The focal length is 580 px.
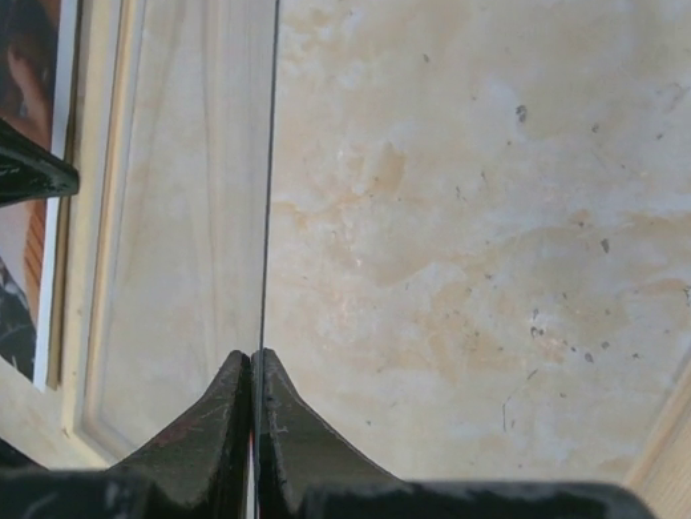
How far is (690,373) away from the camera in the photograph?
21.1 cm

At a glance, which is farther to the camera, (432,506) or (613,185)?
(613,185)

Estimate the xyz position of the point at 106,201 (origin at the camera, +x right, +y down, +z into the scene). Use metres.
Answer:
(-0.150, -0.037, 0.346)

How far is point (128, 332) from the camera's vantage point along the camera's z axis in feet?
1.202

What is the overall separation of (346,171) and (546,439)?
140mm

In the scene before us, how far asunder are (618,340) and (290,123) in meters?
0.165

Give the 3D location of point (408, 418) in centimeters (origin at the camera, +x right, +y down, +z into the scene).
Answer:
(2.8, 7.3, 26.9)

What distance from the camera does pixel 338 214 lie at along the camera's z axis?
0.888ft

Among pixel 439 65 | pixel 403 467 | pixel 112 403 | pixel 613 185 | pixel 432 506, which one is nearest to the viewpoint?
pixel 432 506

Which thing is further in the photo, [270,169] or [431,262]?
[270,169]

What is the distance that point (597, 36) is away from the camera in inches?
8.22

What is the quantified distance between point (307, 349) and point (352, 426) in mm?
44

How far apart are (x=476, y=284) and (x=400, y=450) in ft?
0.295

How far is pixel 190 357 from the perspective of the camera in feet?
1.110

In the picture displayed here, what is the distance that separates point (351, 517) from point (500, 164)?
0.701 ft

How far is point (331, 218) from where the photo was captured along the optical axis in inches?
10.73

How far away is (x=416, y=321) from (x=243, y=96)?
138 millimetres

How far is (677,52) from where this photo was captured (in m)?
0.199

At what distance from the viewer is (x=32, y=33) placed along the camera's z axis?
0.358 metres

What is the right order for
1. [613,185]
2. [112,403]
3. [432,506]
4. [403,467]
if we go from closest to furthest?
[432,506] < [613,185] < [403,467] < [112,403]

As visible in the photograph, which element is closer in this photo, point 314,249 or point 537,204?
point 537,204

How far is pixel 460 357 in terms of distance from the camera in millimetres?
251

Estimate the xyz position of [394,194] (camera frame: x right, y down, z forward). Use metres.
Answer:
(0.020, -0.028, 0.255)
